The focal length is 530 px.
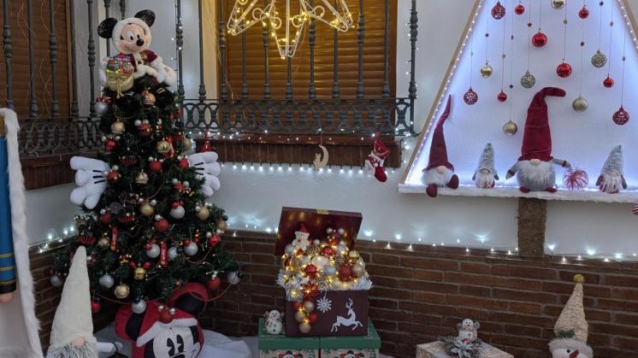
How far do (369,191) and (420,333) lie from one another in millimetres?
880

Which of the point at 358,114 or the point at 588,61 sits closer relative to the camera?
the point at 588,61

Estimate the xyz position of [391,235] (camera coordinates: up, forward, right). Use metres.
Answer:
(-0.33, 3.21, 0.43)

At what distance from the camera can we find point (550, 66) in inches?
112

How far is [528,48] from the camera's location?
286cm

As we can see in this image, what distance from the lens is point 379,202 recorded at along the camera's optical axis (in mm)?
3212

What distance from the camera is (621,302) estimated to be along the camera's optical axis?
2.86 metres

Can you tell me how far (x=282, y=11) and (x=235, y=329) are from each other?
212cm

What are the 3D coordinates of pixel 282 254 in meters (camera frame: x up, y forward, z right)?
(-0.42, 3.04, -0.21)

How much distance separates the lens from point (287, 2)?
323 centimetres

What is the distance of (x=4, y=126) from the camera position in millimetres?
2061

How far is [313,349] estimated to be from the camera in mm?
2863

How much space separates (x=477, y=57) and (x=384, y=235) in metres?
1.15

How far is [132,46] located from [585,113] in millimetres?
2389

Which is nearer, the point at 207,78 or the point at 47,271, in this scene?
the point at 47,271

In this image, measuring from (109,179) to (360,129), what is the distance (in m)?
1.45

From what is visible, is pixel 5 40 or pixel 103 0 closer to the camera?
pixel 5 40

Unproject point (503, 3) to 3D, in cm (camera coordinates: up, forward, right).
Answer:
(94, 286, 99)

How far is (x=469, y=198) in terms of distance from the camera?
305 centimetres

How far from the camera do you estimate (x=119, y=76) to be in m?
2.68

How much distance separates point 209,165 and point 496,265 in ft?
5.64
